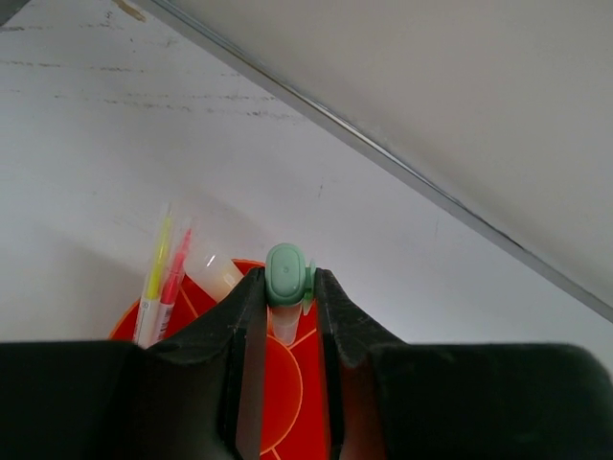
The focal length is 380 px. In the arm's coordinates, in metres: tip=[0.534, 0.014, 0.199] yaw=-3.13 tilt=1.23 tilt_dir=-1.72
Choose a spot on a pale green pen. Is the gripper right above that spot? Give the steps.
Pale green pen: pixel (288, 273)
Spot straight below the gripper: (294, 276)
Error right in the image ≈ -0.008 m
Error up in the image ≈ -0.003 m
Image right, in the arm's axes = (cos(yaw), sin(yaw)) = (cos(-3.13), sin(-3.13)) = (-1.000, -0.012)
Image up, in the arm's axes = (-sin(yaw), cos(yaw)) = (0.012, -1.000)
Move = error right × image right + error up × image up = -0.008 × (-1.000, -0.012) + (-0.003) × (0.012, -1.000) = (0.008, 0.003) m
New position = tip + move = (0.534, 0.014) + (0.008, 0.003) = (0.542, 0.017) m
Length of the move = √(0.008² + 0.003²) = 0.009 m
Lined up (within 0.02 m)? 0.009 < 0.02, so yes
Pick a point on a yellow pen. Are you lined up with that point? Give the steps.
Yellow pen: pixel (160, 260)
Spot straight below the gripper: (294, 276)
Error right in the image ≈ -0.048 m
Error up in the image ≈ 0.017 m
Image right, in the arm's axes = (cos(yaw), sin(yaw)) = (cos(-3.13), sin(-3.13)) = (-1.000, -0.012)
Image up, in the arm's axes = (-sin(yaw), cos(yaw)) = (0.012, -1.000)
Move = error right × image right + error up × image up = -0.048 × (-1.000, -0.012) + 0.017 × (0.012, -1.000) = (0.048, -0.016) m
New position = tip + move = (0.534, 0.014) + (0.048, -0.016) = (0.582, -0.002) m
Length of the move = √(0.048² + (-0.016)²) = 0.051 m
Lined up (within 0.02 m)? 0.051 ≥ 0.02, so no
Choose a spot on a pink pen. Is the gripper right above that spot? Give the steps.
Pink pen: pixel (177, 267)
Spot straight below the gripper: (294, 276)
Error right in the image ≈ -0.039 m
Error up in the image ≈ 0.013 m
Image right, in the arm's axes = (cos(yaw), sin(yaw)) = (cos(-3.13), sin(-3.13)) = (-1.000, -0.012)
Image up, in the arm's axes = (-sin(yaw), cos(yaw)) = (0.012, -1.000)
Move = error right × image right + error up × image up = -0.039 × (-1.000, -0.012) + 0.013 × (0.012, -1.000) = (0.039, -0.013) m
New position = tip + move = (0.534, 0.014) + (0.039, -0.013) = (0.573, 0.001) m
Length of the move = √(0.039² + (-0.013)²) = 0.041 m
Lined up (within 0.02 m)? 0.041 ≥ 0.02, so no
